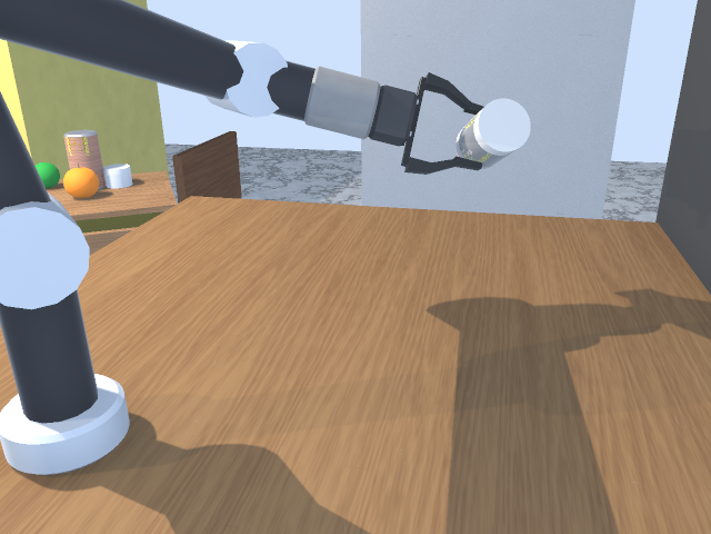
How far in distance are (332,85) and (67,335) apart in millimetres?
334

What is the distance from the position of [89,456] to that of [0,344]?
0.253 meters

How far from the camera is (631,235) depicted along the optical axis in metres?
0.925

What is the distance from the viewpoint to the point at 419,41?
136.4 cm

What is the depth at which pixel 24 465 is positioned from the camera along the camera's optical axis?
0.446 m

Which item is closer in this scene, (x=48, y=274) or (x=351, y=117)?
(x=48, y=274)

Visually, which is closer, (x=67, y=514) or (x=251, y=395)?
(x=67, y=514)

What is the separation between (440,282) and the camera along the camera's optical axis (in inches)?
30.33

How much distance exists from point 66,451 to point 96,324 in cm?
25.1

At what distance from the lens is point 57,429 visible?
44.5 centimetres

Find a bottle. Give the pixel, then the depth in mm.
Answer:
[494, 132], 586 mm

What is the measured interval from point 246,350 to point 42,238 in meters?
0.260

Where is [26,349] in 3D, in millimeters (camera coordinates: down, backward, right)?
(58, -428, -232)

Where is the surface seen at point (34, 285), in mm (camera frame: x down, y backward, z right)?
(12, -403, -212)

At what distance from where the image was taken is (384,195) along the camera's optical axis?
1517mm

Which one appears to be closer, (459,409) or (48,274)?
(48,274)

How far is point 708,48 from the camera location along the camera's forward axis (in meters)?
0.805

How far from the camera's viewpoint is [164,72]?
50.7 cm
